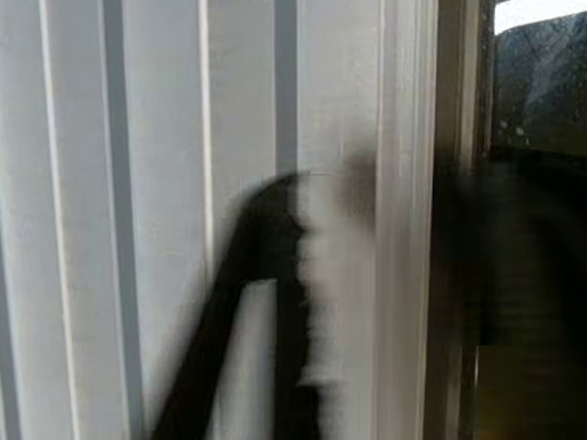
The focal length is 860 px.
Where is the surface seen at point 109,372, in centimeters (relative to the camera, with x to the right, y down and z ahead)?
(-3.6, 3.0, 17.0)

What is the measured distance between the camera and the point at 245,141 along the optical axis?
5.70 inches

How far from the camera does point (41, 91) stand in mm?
158

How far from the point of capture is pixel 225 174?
148 millimetres

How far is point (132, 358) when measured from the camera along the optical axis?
16.7 cm

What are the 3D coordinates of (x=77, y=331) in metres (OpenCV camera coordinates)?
(-0.043, 0.022, 0.171)

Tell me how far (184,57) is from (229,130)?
0.047 ft

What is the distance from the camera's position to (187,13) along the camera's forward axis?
0.467 ft

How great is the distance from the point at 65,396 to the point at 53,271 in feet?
0.089

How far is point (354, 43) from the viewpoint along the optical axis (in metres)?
0.133

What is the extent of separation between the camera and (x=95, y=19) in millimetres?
149

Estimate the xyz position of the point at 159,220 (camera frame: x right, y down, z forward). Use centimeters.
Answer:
(-2.4, 0.0, 15.6)

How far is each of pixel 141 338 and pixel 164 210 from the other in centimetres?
2.7

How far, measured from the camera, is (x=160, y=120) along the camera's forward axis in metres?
0.150

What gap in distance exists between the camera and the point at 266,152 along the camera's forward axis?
0.144 meters
